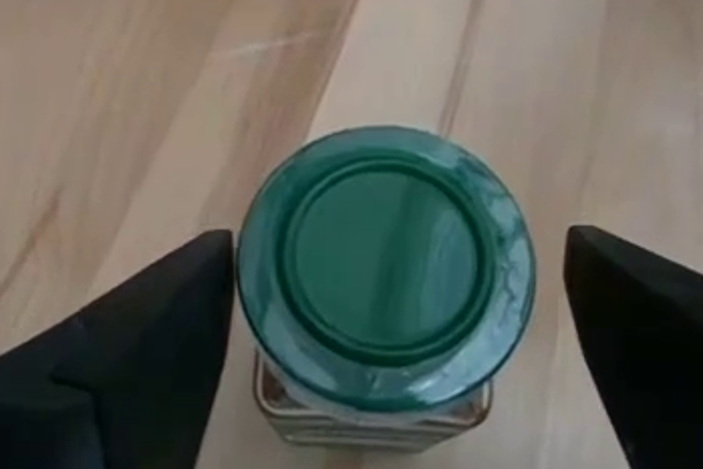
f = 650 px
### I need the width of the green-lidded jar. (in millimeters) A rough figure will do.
41

